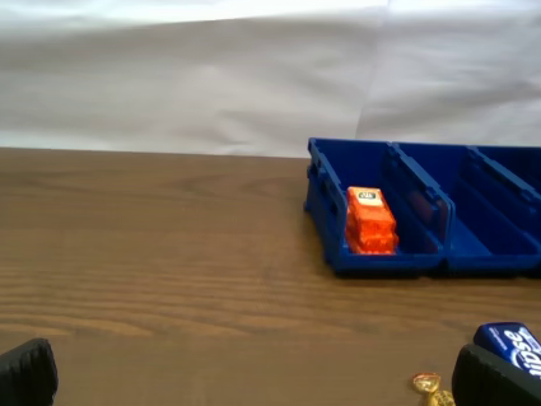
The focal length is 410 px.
How far left or right of the fingertips is the orange candy? I need it in cm.
=> Right by 10.6 centimeters
What's the along-axis gap between the gripper tips and the orange candy? I need it in cm.
=> 29.0 centimeters
